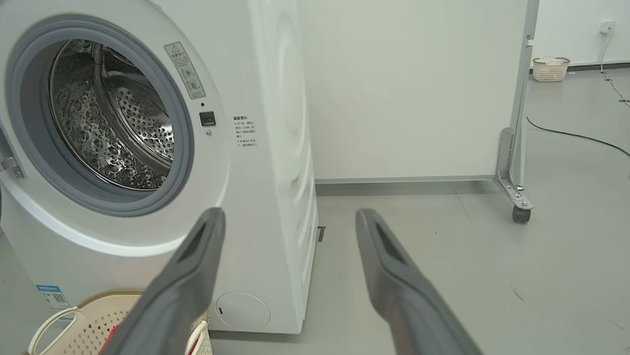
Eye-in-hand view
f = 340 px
The depth of the point at (468, 190) exceeds that of the point at (322, 44) by 7.5 inches.
The depth of the point at (526, 161) exceeds that of the point at (591, 328) by 29.6 inches.
The depth of the point at (399, 78) exceeds that of the point at (11, 344) by 15.5 inches.
Relative to the camera, the point at (58, 209) sits at a depth of 22.8 inches.
